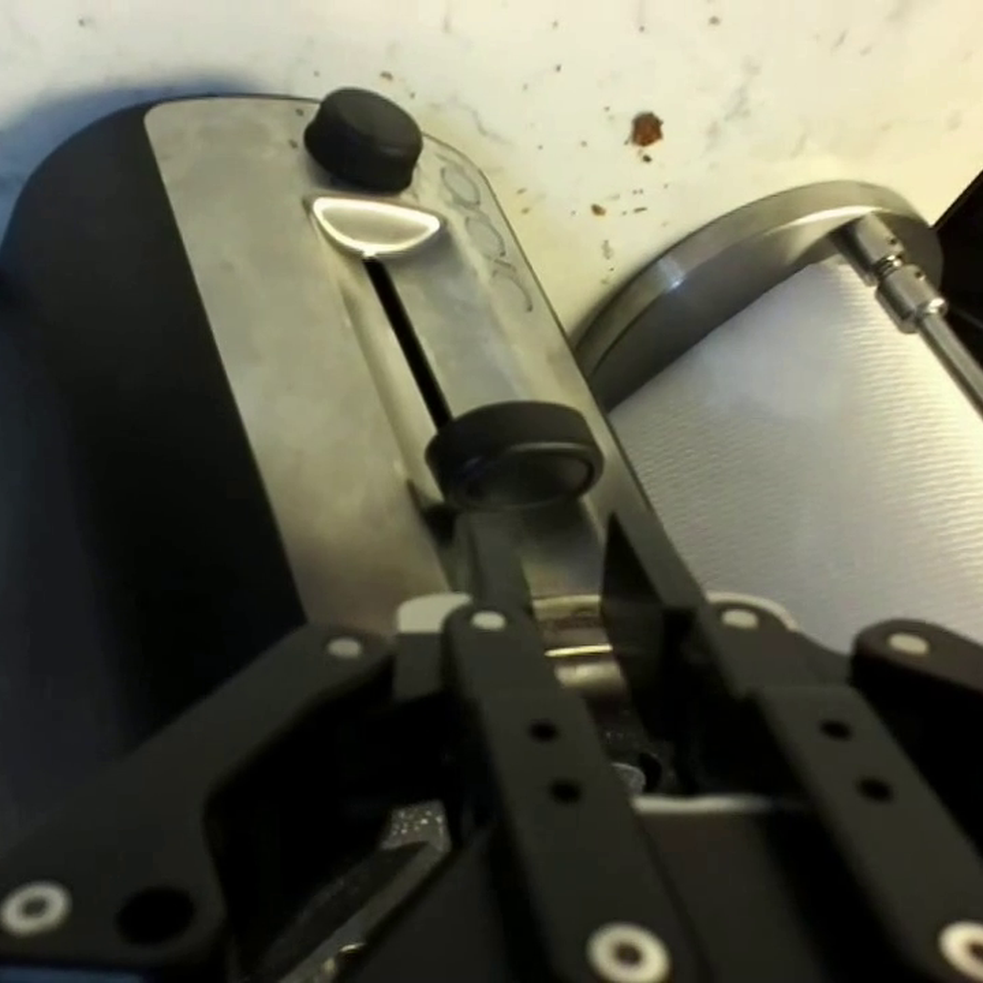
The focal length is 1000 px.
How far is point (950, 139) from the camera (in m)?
0.377
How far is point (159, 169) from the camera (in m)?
0.226
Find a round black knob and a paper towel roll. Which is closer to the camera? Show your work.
Round black knob: pixel (363, 134), depth ≈ 23.4 cm
Paper towel roll: pixel (837, 493), depth ≈ 34.8 cm
Compare the depths: 23.4 < 34.8
Closer: round black knob
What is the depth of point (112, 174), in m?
0.232
